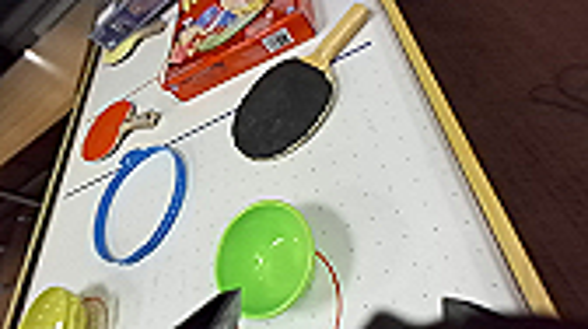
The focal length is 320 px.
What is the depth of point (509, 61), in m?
1.045
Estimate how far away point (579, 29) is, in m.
0.969
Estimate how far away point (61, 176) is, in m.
0.733
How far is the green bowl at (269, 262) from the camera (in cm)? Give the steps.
Actual size ≈ 9.9 cm
Edges: (231, 224), (300, 293)
Size in the image = √((300 − 231)² + (293 − 224)²) = 98 px
Distance = focal length × actual size ÷ size in the image = 320 × 9.9 ÷ 98 = 32.3 cm
